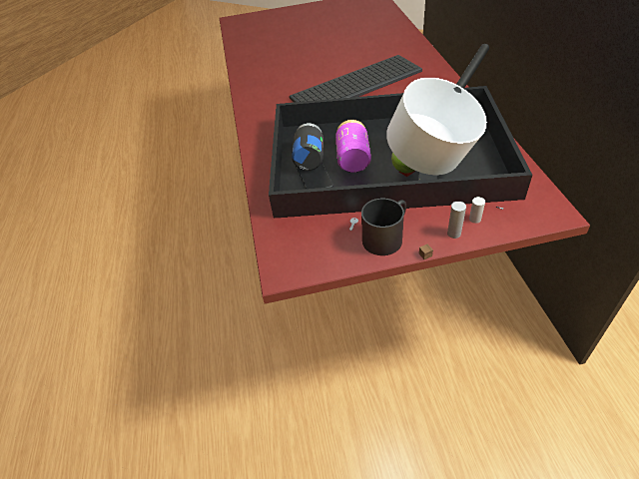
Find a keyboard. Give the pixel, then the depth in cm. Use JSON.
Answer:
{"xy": [360, 81], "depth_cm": 153.8}

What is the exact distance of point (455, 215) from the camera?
100.9 cm

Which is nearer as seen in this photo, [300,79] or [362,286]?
[300,79]

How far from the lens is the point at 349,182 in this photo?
121.8 cm

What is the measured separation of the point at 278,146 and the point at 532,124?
2.836 feet

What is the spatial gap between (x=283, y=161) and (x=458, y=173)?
0.466 meters

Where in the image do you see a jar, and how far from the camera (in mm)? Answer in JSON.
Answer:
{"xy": [308, 147], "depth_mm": 1192}

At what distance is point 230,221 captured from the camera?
7.190 feet

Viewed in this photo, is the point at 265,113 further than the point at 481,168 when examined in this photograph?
Yes

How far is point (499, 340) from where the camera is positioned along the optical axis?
1.655 metres

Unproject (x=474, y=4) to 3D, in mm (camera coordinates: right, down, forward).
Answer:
(573, -868, 1756)

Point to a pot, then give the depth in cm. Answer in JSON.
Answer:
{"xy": [438, 118], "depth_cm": 120.4}

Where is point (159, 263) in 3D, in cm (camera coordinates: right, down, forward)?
(-68.8, 10.5, 204.3)

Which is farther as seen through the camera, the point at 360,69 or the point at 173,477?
the point at 360,69

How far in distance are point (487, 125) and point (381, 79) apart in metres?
0.394

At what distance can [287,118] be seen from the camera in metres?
1.398

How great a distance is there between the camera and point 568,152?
139.7 centimetres

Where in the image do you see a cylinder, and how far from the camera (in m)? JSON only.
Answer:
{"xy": [456, 220], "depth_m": 1.018}

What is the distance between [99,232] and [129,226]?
5.45 inches

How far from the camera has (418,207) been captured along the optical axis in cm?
113.5

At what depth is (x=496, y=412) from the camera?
4.873ft
